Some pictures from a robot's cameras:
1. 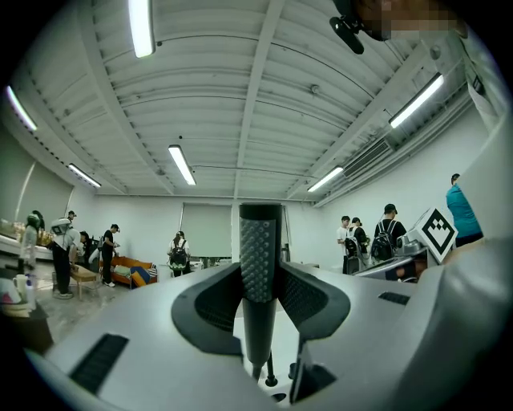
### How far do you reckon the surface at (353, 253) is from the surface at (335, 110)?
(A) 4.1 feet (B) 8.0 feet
B

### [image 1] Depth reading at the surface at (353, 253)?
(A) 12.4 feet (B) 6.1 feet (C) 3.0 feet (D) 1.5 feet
B

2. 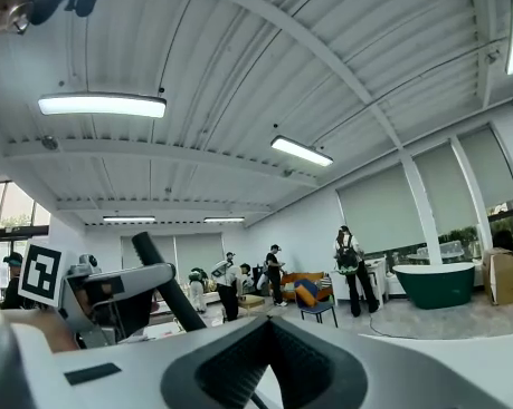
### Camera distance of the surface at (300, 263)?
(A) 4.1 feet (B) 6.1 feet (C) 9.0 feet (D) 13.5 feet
D

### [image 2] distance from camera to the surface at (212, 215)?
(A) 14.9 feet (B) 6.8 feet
A

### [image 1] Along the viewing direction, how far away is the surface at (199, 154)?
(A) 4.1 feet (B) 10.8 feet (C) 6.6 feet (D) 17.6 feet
C

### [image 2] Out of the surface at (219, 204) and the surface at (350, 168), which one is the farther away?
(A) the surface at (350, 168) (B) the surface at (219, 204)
B

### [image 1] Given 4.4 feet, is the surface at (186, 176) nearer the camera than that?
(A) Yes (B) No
B

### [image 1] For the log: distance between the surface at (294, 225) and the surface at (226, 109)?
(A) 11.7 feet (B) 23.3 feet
A

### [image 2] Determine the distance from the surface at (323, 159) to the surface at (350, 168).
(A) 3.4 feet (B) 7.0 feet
A

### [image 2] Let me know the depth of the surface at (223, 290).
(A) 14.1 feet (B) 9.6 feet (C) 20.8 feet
B

